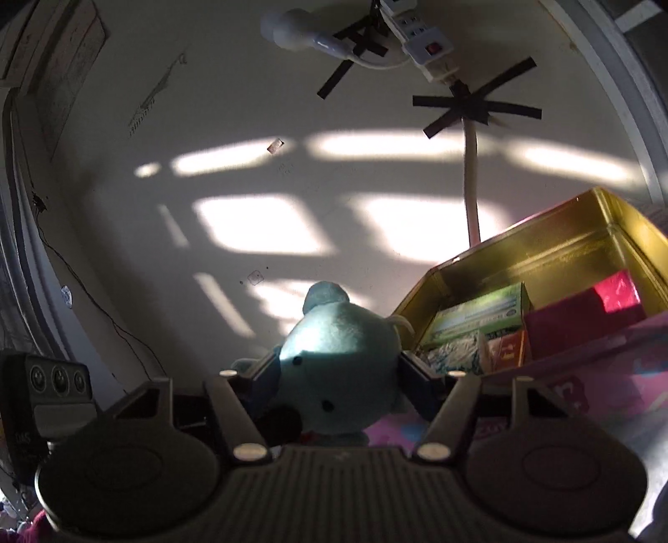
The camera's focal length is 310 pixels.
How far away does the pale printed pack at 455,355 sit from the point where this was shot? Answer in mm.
In camera coordinates, the pale printed pack at 455,355 has a depth of 246 mm.
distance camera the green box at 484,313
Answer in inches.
The camera sees the green box at 484,313 at a depth of 12.5 in.
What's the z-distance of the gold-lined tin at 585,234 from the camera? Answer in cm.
The gold-lined tin at 585,234 has a depth from the camera of 32.8 cm.
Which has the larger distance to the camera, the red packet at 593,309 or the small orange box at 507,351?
Between the red packet at 593,309 and the small orange box at 507,351, the object deeper in the scene is the small orange box.
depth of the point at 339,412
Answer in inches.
In camera coordinates, the point at 339,412 has a depth of 4.9 in.
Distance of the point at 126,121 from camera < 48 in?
yes
